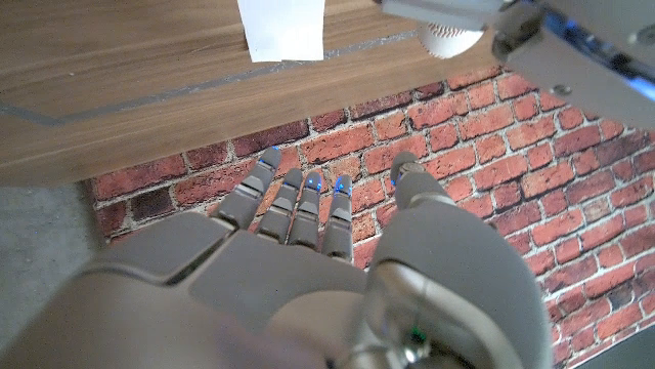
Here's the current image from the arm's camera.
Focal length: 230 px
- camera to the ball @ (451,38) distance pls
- 228 mm
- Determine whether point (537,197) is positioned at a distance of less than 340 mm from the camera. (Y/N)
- N
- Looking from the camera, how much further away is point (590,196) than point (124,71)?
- 483 mm
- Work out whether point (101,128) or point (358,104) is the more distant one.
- point (358,104)
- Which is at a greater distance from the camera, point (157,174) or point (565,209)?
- point (565,209)
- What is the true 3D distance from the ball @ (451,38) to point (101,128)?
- 442 mm
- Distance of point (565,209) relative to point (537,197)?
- 105 mm
